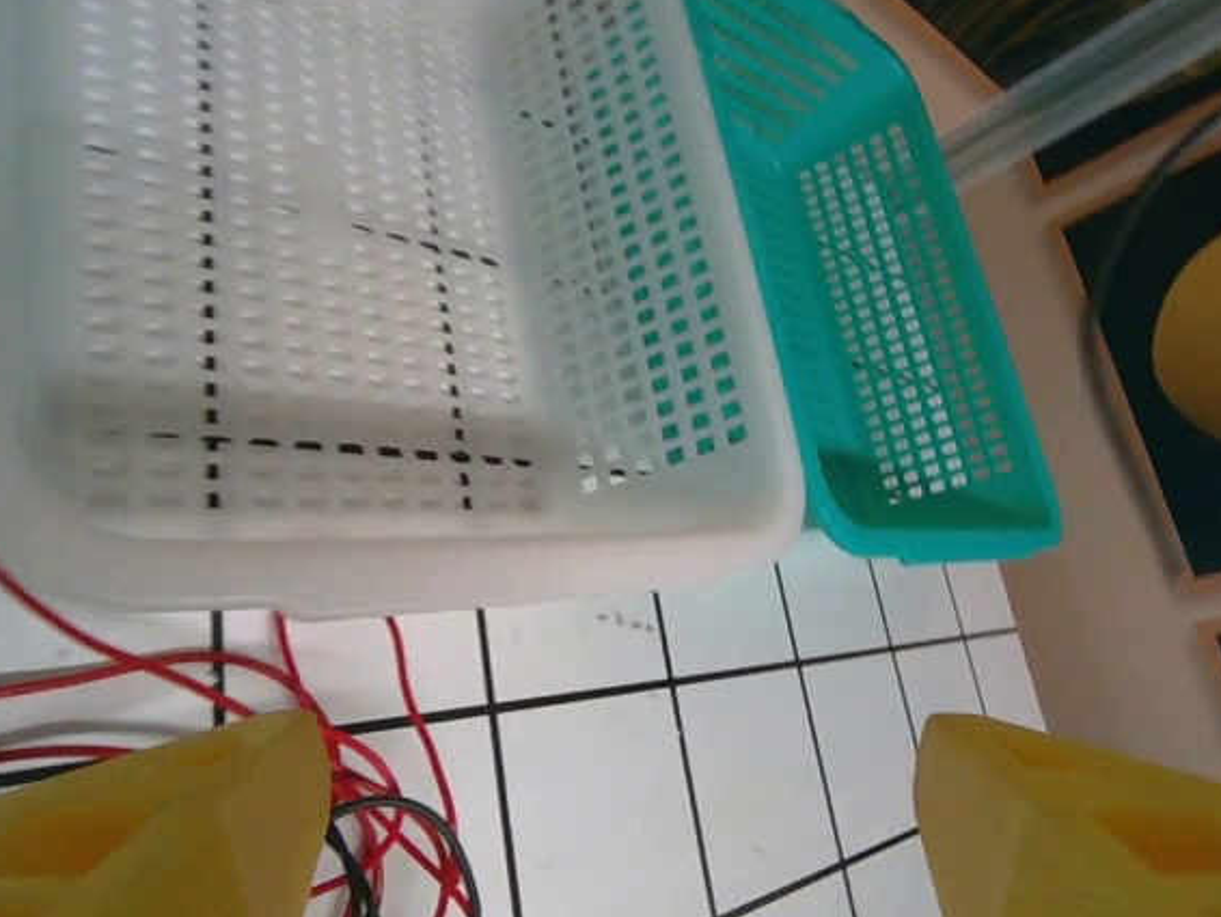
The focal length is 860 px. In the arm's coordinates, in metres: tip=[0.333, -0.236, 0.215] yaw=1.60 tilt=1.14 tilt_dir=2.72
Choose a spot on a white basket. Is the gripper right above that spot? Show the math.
White basket: at (344, 296)
Where the gripper would land: (94, 837)
Offset right in the image ≈ 0.036 m
Offset up in the image ≈ 0.194 m
Image right, in the arm's axes = (cos(yaw), sin(yaw)) = (cos(1.60), sin(1.60)) = (-0.029, 1.000)
Image up, in the arm's axes = (-sin(yaw), cos(yaw)) = (-1.000, -0.029)
Move = offset right * image right + offset up * image up = 0.036 * (-0.029, 1.000) + 0.194 * (-1.000, -0.029) = (-0.195, 0.030) m
New position = tip + move = (0.333, -0.236) + (-0.195, 0.030) = (0.138, -0.206) m
Distance to move = sqrt((-0.195)^2 + 0.030^2) = 0.197 m
Lined up (within 0.02 m)? 0.197 >= 0.02, so no
